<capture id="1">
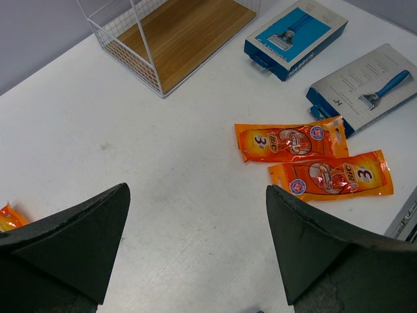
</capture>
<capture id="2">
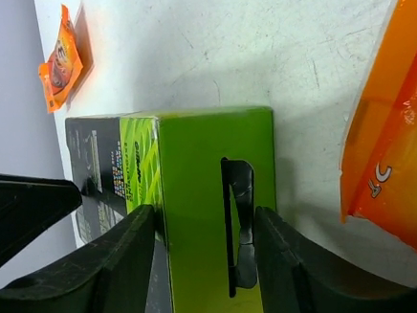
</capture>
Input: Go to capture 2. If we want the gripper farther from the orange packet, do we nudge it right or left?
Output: right
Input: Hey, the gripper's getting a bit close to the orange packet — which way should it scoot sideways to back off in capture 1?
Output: left
